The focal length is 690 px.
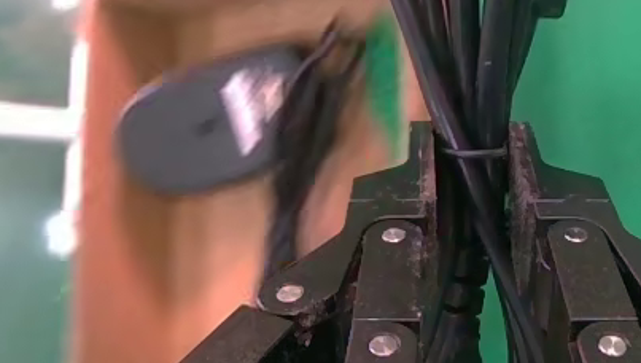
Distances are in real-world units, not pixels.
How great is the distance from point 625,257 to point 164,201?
0.928 feet

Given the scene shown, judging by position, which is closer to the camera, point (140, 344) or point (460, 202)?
point (460, 202)

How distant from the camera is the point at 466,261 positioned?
156 millimetres

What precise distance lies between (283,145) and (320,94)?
0.03 m

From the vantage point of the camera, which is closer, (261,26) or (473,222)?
(473,222)

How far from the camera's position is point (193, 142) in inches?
11.64

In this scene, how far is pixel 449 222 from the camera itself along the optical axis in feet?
0.50

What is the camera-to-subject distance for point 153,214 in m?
0.36

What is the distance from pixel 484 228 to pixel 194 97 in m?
0.17

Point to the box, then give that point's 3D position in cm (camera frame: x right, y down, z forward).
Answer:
(153,295), at (-8.0, 5.5, 36.1)

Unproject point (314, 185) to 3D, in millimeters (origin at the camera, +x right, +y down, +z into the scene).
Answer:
(-2, 1, 297)

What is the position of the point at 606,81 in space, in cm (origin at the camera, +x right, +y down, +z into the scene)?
(10.2, -3.5, 23.4)

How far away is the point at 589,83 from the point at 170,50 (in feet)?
0.70

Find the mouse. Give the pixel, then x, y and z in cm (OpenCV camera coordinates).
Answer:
[193, 120], at (-5.1, -2.6, 29.6)

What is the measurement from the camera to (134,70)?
1.154 feet

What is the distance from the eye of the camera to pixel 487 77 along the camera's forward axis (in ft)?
0.47

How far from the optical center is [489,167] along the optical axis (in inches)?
5.77

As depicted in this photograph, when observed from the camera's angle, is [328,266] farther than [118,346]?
No

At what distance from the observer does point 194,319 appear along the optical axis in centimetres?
35.9
